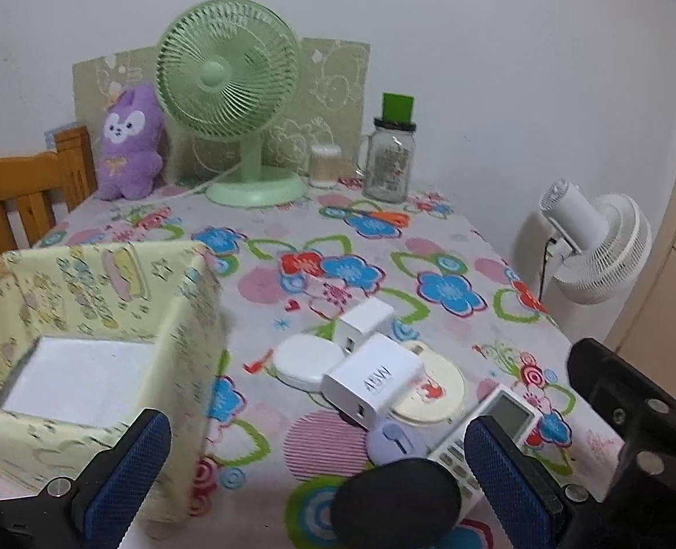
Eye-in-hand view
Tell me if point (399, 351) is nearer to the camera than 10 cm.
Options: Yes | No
No
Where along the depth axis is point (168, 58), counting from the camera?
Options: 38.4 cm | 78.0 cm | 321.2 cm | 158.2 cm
38.4 cm
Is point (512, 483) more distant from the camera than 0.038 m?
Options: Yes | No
Yes
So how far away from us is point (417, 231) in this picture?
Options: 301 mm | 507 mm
507 mm
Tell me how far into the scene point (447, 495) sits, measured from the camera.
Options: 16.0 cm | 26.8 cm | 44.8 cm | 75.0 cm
16.0 cm
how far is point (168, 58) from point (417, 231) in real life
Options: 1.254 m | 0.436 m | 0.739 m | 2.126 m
0.436 m
